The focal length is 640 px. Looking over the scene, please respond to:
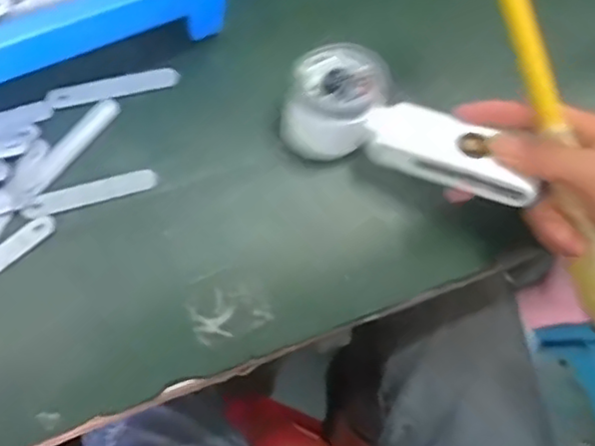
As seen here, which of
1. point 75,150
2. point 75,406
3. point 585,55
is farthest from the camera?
point 585,55

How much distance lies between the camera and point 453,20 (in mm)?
511

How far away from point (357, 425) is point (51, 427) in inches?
19.13

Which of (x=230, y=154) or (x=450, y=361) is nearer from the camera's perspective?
(x=230, y=154)

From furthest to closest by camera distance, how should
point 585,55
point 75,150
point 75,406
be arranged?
point 585,55, point 75,150, point 75,406

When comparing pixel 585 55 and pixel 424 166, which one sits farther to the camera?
pixel 585 55

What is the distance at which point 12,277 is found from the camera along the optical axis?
411 millimetres

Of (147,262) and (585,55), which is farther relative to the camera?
(585,55)

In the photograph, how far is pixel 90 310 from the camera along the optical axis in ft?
1.383

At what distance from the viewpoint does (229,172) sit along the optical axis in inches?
18.05

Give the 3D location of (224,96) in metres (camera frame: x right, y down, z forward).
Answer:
(-0.056, -0.094, 0.468)

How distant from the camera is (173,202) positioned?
0.447 meters

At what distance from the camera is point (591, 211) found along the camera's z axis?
412 mm

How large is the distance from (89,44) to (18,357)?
0.227 metres

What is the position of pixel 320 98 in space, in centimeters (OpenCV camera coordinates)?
(1.3, -8.1, 42.0)

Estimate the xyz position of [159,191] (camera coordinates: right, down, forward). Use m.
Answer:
(-0.100, -0.023, 0.446)

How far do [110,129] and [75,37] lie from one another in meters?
0.071

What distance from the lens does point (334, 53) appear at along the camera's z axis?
17.21 inches

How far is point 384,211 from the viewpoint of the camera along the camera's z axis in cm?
47.1

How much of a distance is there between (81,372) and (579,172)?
0.333 m

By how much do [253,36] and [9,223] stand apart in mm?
227

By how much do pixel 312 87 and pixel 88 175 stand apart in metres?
0.169

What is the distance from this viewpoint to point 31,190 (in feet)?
1.404
